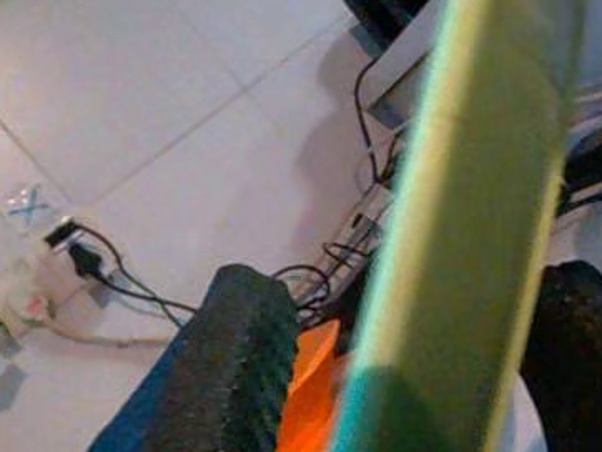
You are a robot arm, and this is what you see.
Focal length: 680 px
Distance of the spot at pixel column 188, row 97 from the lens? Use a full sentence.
The range from the camera to the spot at pixel column 188, row 97 is 96.9 centimeters.
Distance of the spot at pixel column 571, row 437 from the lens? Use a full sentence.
The range from the camera to the spot at pixel column 571, row 437 is 7.6 centimeters.
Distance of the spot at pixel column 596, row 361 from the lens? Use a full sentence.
The range from the camera to the spot at pixel column 596, row 361 is 7.3 centimeters.
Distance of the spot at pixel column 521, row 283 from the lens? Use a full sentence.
The range from the camera to the spot at pixel column 521, row 283 is 7.5 centimeters.
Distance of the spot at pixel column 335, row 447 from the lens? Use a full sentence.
The range from the camera to the spot at pixel column 335, row 447 is 6.2 centimeters.
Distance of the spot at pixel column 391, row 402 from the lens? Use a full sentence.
The range from the camera to the spot at pixel column 391, row 402 is 6.3 centimeters.
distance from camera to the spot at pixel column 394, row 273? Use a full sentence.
From where the picture was taken, the spot at pixel column 394, row 273 is about 6.3 centimeters away.
